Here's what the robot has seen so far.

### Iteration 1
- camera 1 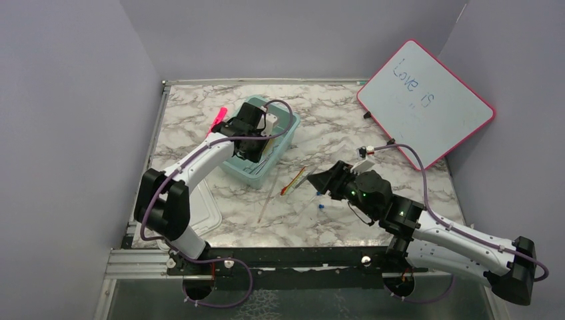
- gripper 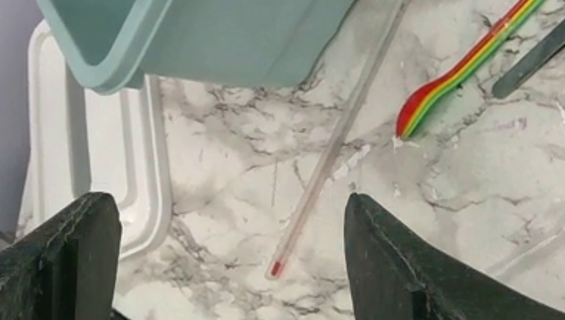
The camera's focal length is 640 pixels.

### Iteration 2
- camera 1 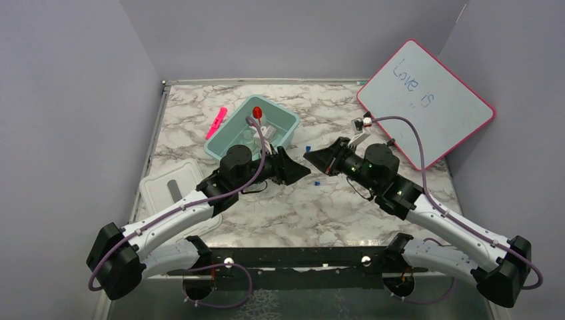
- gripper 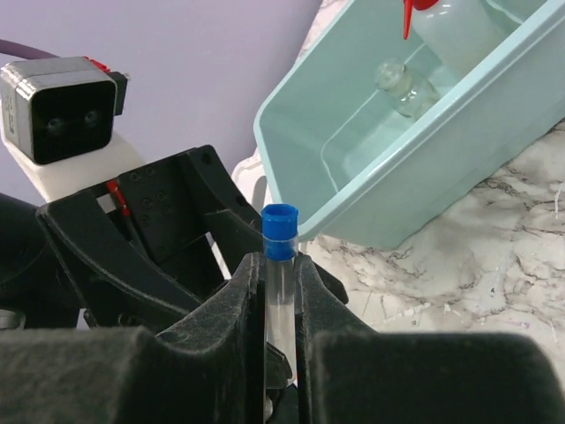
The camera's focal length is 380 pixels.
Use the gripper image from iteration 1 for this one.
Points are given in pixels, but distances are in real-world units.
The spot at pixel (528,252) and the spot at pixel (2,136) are 61 cm apart.
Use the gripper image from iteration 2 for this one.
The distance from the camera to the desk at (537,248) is 32 cm.
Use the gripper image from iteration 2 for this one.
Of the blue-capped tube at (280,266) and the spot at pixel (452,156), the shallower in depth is the blue-capped tube at (280,266).
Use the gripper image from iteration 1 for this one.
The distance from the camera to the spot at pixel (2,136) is 72 cm.
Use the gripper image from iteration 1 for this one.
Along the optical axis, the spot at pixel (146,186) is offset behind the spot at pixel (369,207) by 36 cm.
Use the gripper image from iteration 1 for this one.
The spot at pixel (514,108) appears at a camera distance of 31 cm.
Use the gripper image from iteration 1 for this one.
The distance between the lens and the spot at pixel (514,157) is 31 cm.
